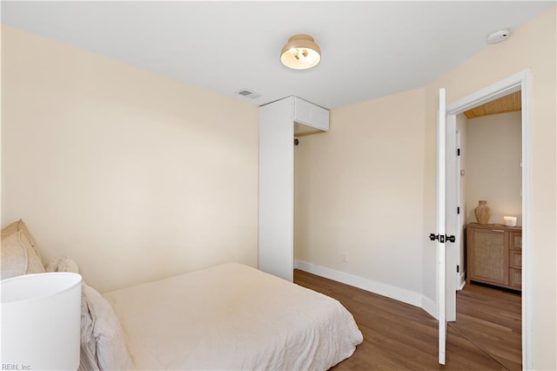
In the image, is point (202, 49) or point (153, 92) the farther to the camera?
point (153, 92)

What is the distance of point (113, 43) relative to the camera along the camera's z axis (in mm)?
2045

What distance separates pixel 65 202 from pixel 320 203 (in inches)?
117

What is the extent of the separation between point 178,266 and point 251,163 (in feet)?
4.98

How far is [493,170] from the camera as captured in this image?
374 cm

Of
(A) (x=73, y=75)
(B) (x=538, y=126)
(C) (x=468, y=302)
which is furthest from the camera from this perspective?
(C) (x=468, y=302)

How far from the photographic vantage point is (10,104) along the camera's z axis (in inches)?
71.3

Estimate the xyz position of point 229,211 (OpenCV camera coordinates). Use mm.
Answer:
(-609, 318, 3168)

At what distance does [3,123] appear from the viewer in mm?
1786

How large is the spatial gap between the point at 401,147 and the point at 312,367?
2.48m

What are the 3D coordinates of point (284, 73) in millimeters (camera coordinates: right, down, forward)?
(56, -1111, 2543)

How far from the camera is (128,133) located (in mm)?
2371

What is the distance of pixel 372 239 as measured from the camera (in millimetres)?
3299

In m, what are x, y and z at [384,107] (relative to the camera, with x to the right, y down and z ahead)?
(1.32, -0.97, 3.19)

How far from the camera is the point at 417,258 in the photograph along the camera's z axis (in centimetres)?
293

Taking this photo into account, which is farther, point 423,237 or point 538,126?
point 423,237

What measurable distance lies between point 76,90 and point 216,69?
1173 mm

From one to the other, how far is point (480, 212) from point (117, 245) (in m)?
4.52

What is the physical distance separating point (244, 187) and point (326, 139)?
4.66 feet

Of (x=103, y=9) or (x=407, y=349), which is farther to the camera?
(x=407, y=349)

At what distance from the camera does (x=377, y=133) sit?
10.7ft

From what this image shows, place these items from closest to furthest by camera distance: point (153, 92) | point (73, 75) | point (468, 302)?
point (73, 75)
point (153, 92)
point (468, 302)

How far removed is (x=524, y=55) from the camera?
1745mm
